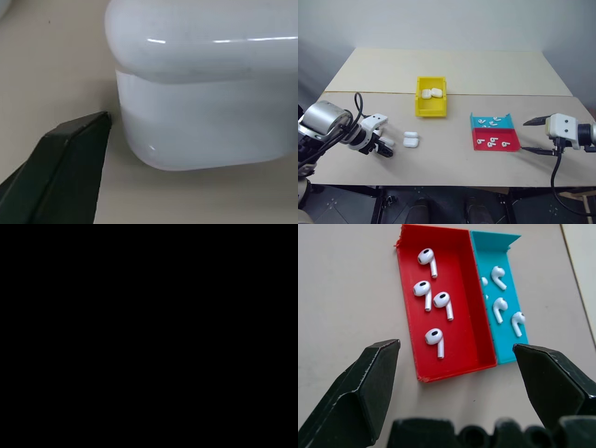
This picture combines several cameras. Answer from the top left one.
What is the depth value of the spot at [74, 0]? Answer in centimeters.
8.7 centimetres
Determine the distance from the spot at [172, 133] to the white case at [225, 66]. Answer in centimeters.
2.6 centimetres
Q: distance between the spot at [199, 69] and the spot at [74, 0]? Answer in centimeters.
3.7 centimetres
